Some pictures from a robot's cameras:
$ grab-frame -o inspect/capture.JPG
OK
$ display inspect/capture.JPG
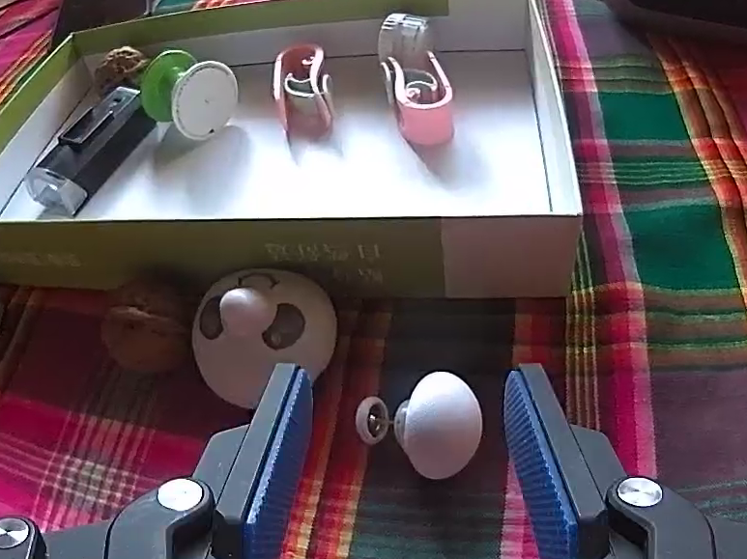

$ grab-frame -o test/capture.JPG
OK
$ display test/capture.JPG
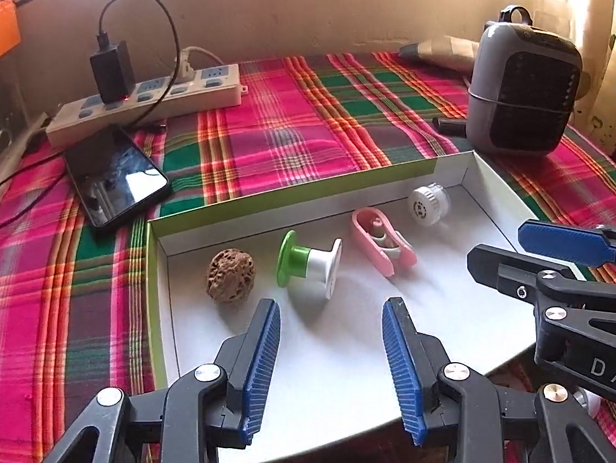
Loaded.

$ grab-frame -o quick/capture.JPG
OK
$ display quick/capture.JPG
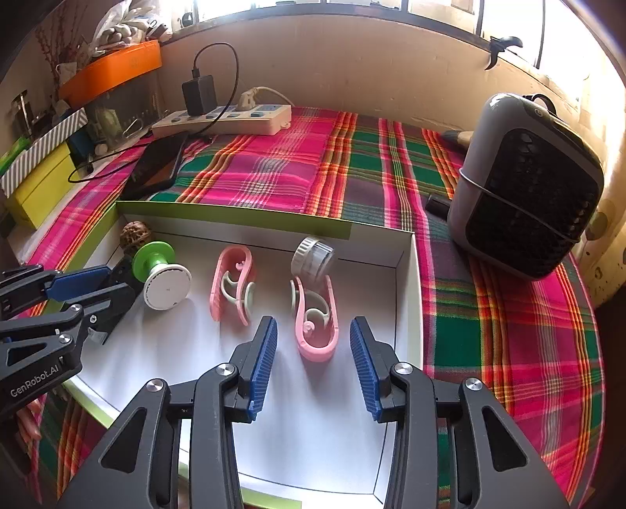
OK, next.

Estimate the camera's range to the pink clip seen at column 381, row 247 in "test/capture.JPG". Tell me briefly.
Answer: I'd say 20.6 centimeters.
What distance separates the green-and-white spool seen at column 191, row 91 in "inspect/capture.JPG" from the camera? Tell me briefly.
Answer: It's roughly 22.8 centimeters from the lens.
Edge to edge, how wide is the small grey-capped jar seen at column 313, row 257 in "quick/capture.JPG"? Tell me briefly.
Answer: I'd estimate 2.0 centimeters.
